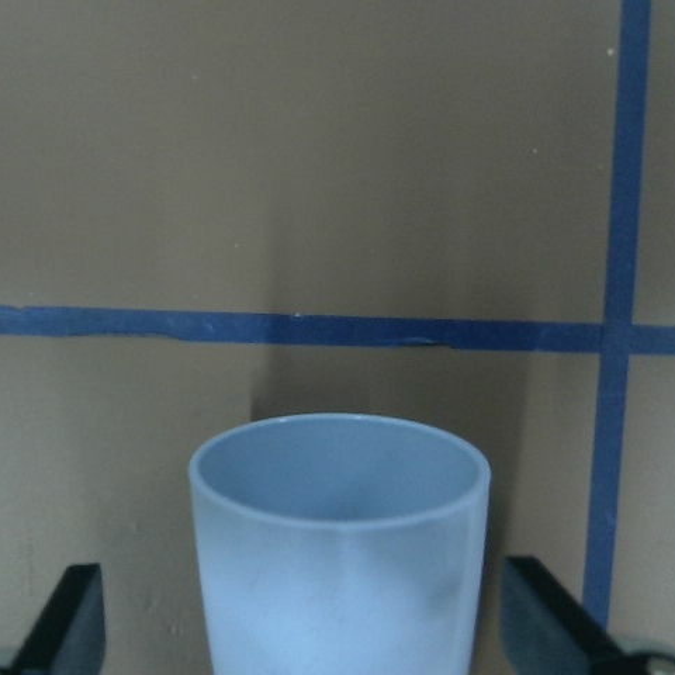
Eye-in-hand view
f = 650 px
<question>Estimate the straight-line distance from the gripper tips to the cup.</question>
<answer>0.014 m</answer>
